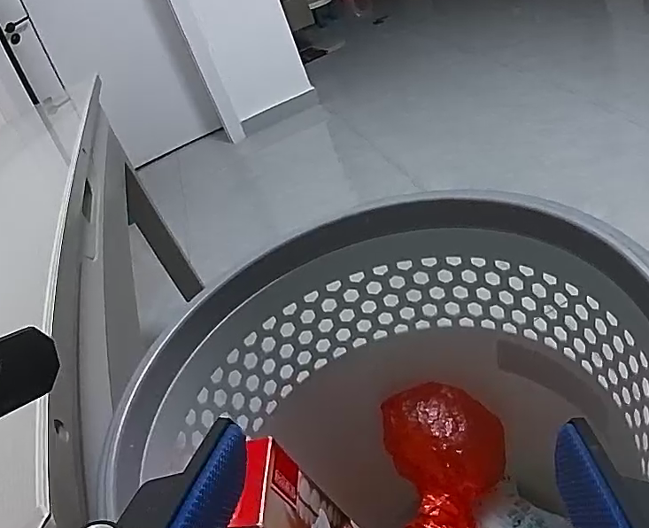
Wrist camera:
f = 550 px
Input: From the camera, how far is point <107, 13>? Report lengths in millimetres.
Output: about 2199 millimetres
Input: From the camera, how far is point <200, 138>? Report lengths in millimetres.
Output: about 2656 millimetres
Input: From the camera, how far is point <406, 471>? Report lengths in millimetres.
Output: about 355 millimetres
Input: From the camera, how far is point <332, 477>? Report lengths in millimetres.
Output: about 354 millimetres
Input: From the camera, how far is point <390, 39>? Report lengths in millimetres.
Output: about 2927 millimetres
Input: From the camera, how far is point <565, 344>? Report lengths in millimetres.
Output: about 277 millimetres
